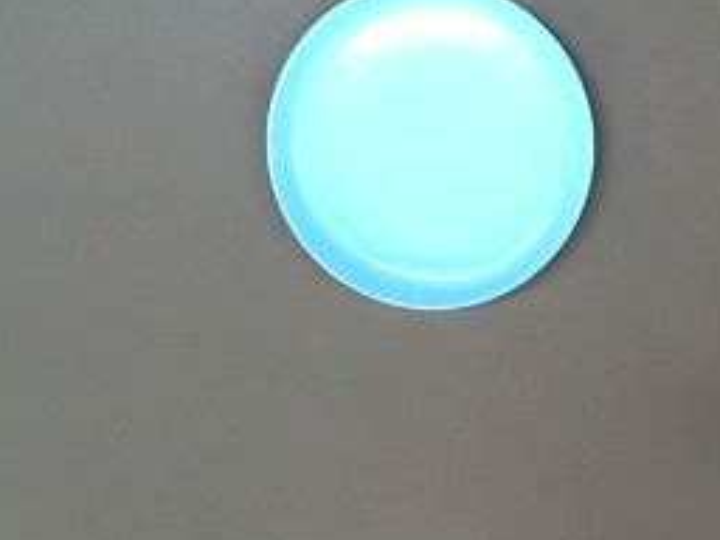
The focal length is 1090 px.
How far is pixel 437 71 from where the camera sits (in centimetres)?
61.7

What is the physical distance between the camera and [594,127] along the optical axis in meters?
0.606

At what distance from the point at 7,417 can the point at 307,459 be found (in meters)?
0.189

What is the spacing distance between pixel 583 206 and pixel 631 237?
3.3 centimetres

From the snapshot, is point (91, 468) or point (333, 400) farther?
point (91, 468)

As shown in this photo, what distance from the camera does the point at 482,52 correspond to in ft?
1.997

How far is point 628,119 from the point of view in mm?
601

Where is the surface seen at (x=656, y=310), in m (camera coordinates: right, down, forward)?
(0.172, 0.024, 0.615)

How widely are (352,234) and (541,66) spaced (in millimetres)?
146

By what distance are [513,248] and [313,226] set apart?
11.6 cm

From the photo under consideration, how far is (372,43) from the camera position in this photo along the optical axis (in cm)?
62.1

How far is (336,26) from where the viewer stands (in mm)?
618

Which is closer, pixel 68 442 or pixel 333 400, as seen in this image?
pixel 333 400

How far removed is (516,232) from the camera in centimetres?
62.1

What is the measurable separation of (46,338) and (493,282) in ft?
0.914

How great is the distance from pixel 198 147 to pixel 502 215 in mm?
182

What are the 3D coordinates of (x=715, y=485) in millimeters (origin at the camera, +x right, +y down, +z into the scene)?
(211, 129, 623)

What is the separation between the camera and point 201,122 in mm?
660

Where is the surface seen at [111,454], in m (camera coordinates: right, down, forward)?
(-0.149, 0.114, 0.710)

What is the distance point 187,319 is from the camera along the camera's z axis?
2.241ft
